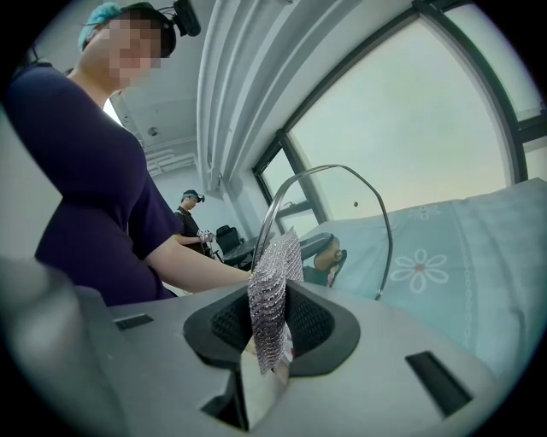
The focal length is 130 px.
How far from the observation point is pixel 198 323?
45 millimetres

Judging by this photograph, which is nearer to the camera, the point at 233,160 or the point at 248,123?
the point at 248,123

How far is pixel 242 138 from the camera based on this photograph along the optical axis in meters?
1.539

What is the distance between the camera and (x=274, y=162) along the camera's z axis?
1.739 metres

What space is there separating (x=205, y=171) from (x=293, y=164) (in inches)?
57.70

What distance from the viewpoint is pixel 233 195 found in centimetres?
272.4

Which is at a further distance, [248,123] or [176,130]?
[176,130]

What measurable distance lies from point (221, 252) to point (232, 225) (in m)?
0.658

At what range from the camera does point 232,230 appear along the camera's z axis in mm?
2864

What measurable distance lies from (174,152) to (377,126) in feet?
10.351

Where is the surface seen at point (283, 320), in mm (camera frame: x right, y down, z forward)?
(8, 80, 83)

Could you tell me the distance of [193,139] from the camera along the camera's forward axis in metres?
2.180

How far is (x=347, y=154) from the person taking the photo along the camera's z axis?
0.928 m

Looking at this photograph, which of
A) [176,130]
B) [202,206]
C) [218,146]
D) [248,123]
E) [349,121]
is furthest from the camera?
[202,206]

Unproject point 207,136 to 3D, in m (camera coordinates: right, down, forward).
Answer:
(-0.716, -0.879, 1.185)

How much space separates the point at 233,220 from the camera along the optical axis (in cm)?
297.2

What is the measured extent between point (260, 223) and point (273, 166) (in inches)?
37.64

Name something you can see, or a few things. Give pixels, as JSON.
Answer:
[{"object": "lid", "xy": [342, 213]}, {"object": "silvery mesh scrub cloth", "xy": [273, 290]}]
